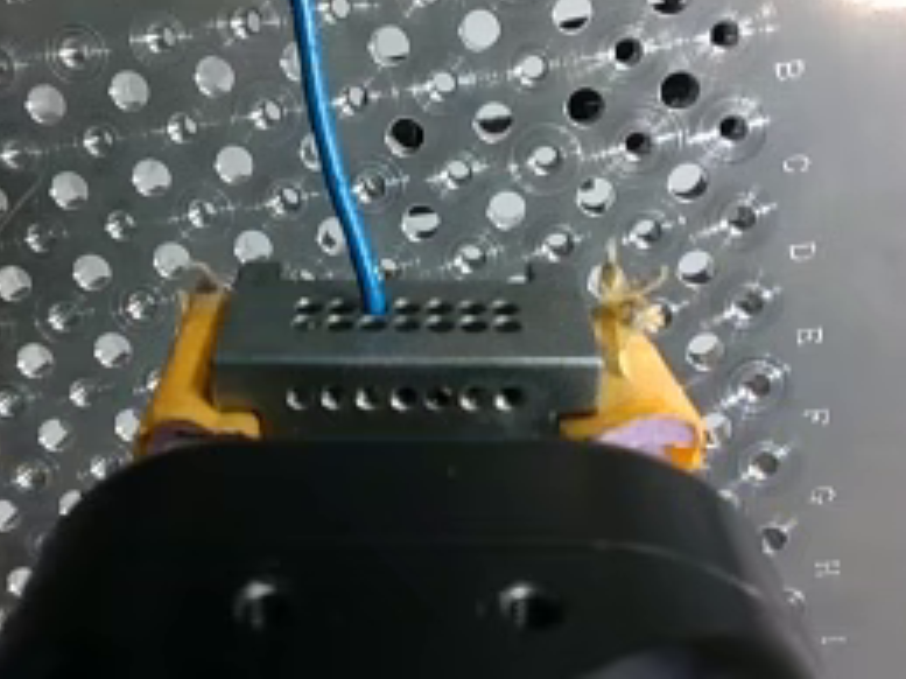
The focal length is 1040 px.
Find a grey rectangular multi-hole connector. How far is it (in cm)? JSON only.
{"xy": [473, 362], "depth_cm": 11.1}
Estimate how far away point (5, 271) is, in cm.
25.4
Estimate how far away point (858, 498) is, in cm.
25.0
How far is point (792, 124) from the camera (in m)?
0.227
